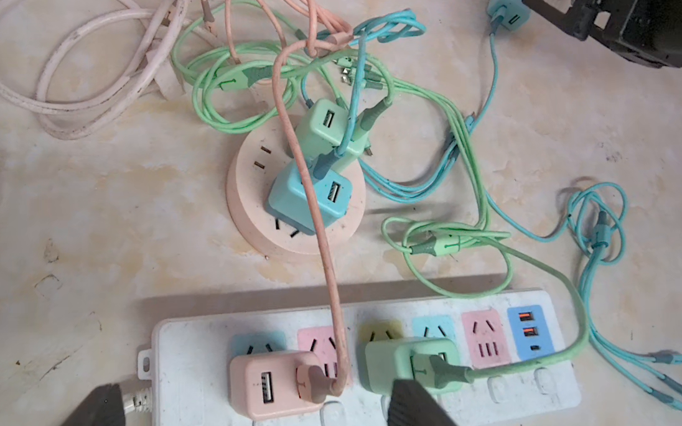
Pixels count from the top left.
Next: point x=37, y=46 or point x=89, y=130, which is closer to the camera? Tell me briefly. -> Point x=89, y=130 sits closer.
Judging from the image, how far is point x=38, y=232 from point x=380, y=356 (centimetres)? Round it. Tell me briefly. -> I get 22cm.
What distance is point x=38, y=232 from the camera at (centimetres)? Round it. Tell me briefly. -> It's 23cm away.
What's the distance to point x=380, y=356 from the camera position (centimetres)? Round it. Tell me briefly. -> Around 26cm.
